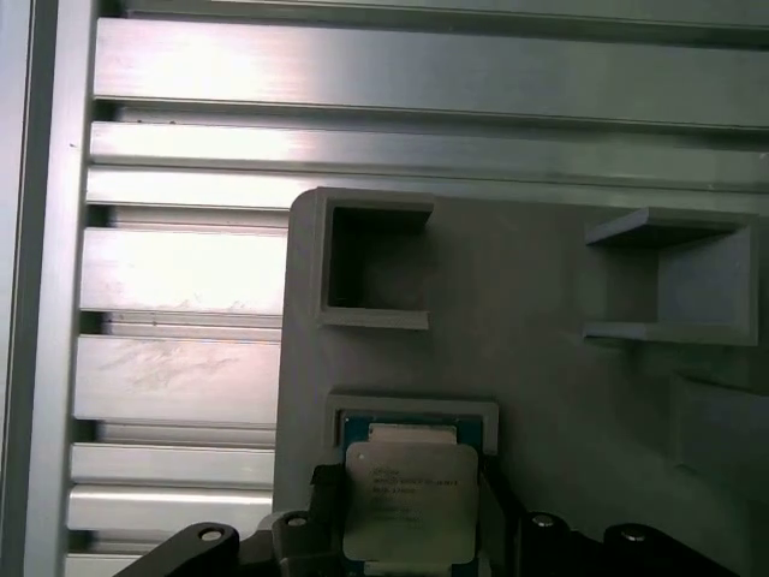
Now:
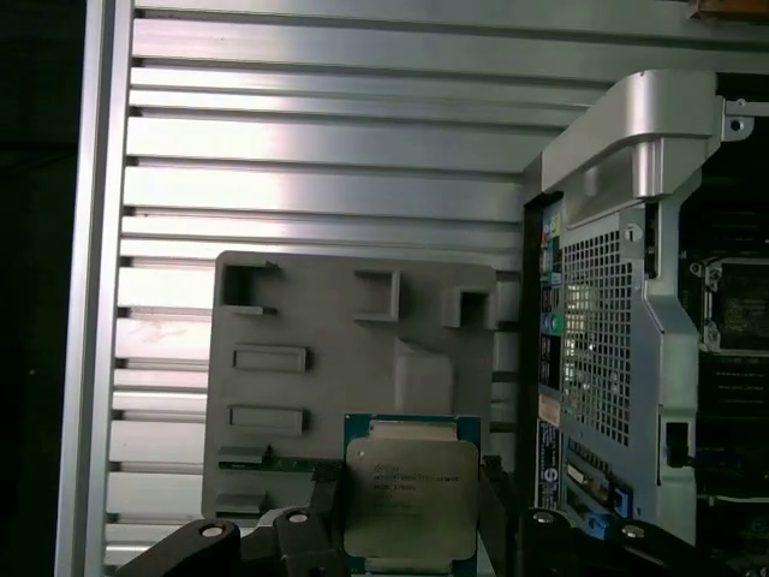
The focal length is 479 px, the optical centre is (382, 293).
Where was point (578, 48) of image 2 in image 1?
out of view
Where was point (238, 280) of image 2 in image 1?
[342, 253]
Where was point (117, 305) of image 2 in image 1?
[79, 308]
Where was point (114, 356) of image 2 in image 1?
[73, 416]
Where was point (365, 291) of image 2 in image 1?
[609, 278]
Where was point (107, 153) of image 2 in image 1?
out of view
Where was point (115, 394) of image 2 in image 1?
[74, 497]
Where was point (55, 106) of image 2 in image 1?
hidden
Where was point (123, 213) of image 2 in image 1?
[92, 114]
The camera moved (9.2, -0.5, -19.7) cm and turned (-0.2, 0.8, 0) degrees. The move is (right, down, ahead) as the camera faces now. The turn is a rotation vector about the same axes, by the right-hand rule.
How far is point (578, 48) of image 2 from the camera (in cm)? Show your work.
Same point in image 1: out of view, so can't triangulate
Depth by eye ≈ 38.6 cm
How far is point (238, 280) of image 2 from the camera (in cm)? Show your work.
Same point in image 1: (342, 253)
Lens distortion: small
With the camera's turn undone = (342, 253) rotated by (0.2, -0.8, 0) degrees = (335, 251)
Shift in x = 335 − 238 = 97 px
Pixels from centre = 335 − 382 = -47 px
Depth = (focal length × move right − pixels from centre × move ahead) / shift = (479 × 9.2 − (-47) × (-19.7)) / 97 = (4406.8 − 925.9) / 97 = 3480.9 / 97 = 35.9 cm
